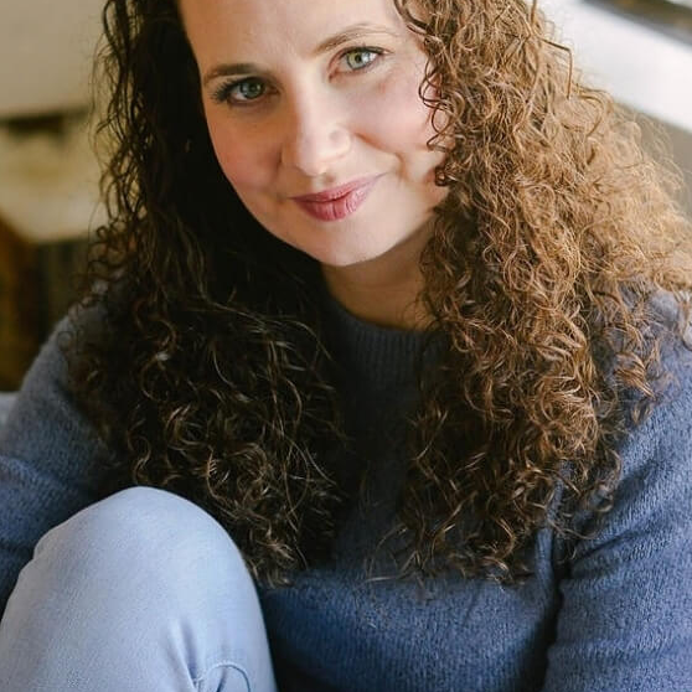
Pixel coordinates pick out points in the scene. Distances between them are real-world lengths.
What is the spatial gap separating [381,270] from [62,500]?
0.31 m

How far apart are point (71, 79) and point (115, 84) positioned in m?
1.60

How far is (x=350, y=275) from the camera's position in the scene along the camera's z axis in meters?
1.31

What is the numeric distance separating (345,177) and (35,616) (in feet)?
1.24

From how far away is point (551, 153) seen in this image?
1236 mm

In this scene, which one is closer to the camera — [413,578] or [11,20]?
[413,578]

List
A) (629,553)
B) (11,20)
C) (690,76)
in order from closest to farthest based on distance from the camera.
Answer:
(629,553)
(690,76)
(11,20)

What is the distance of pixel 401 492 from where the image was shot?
4.19ft

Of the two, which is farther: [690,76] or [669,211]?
[690,76]

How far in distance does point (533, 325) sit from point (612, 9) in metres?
1.03

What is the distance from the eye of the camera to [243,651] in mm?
1251

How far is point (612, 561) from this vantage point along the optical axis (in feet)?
3.84

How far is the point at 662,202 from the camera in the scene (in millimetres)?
1314

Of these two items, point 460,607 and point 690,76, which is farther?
point 690,76

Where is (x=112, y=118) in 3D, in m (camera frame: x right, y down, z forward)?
(-0.19, -0.18, 1.36)

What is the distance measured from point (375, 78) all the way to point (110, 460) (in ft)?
1.29

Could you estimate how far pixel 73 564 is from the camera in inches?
47.4

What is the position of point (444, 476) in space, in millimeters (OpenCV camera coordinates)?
(70, 93, 1230)

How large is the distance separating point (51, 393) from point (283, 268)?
0.69 feet

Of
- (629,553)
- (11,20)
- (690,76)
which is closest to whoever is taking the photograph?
(629,553)

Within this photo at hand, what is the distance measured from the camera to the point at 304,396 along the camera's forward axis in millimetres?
1312

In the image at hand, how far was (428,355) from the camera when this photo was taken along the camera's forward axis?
1279mm

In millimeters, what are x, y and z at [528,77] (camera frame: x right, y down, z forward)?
(133, -195, 1232)
